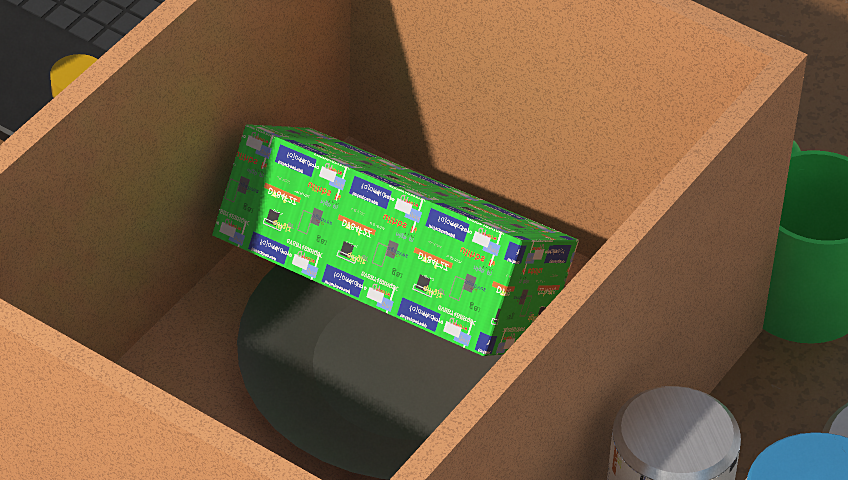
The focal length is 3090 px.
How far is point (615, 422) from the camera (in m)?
1.59
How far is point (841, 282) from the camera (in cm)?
176.0
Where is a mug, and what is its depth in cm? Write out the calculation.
Pixel: (811, 264)
Edges: (803, 342), (833, 153)
Span in the image = sqrt((833 - 803)^2 + (342 - 153)^2) = 191 px
Physical span ≈ 11.1 cm
Distance = focal length * physical span / span in the image = 3090 * 11.1 / 191 = 179.6 cm
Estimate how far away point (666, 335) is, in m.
1.65
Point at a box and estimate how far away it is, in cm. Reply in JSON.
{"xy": [392, 237], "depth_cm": 169.6}
